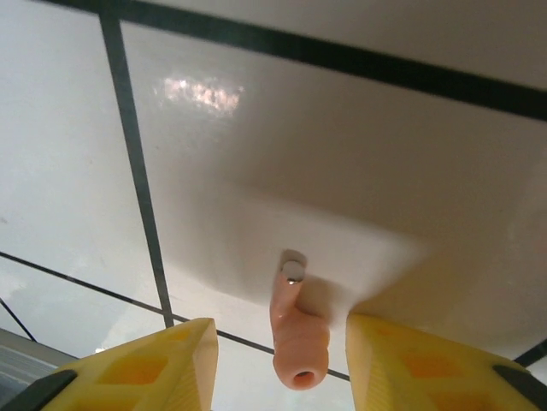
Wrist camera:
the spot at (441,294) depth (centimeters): 8
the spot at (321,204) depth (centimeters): 7
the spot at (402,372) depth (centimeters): 6
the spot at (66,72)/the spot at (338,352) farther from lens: spot at (338,352)
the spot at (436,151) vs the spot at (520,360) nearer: spot at (436,151)
